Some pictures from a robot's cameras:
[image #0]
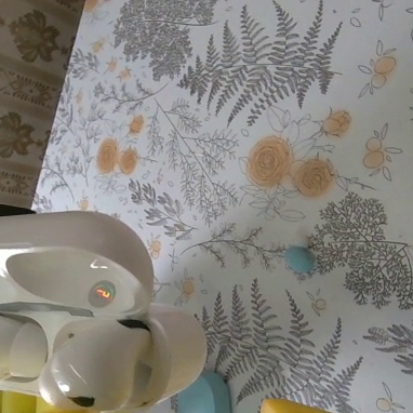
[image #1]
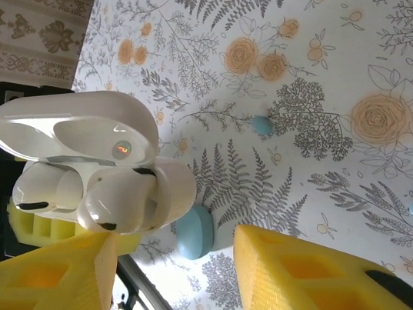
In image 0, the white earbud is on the left.
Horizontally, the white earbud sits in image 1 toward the left.
